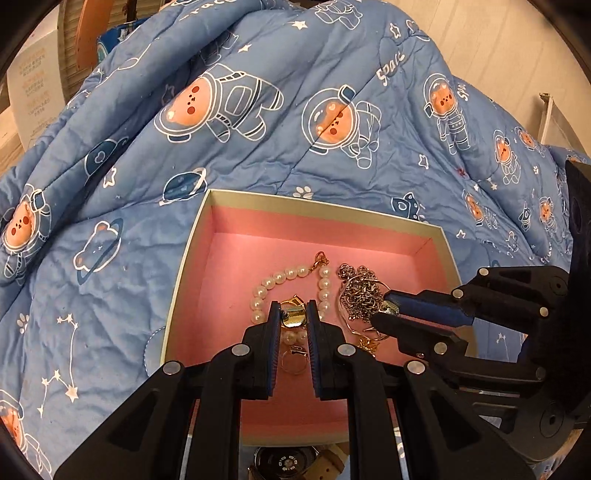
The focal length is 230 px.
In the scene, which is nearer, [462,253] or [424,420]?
[424,420]

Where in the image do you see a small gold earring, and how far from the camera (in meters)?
(293,319), 0.143 meters

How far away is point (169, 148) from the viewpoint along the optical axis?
16.2 cm

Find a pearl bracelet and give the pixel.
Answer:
(284, 274)

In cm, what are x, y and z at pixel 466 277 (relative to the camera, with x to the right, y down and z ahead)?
(20.5, 3.4, 21.1)

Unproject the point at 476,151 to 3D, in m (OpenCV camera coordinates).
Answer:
(0.313, -0.168, 0.268)

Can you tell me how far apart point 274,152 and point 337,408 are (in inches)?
8.98

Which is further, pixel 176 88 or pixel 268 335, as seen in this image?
pixel 176 88

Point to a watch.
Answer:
(284, 463)

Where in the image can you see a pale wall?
(498, 44)

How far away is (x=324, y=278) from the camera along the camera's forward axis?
172 mm

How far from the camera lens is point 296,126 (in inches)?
7.97

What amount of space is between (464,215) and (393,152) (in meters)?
0.157

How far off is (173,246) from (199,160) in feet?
0.274

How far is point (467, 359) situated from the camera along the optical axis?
0.076 metres

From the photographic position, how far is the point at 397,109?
23.1 cm

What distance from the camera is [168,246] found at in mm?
165

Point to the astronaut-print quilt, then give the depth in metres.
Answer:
(258, 129), 0.189 metres

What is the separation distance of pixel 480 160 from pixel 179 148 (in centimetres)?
45.0

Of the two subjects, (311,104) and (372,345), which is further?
(311,104)

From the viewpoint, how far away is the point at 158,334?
0.129 metres

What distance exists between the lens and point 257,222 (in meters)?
0.174

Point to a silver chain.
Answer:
(360, 293)
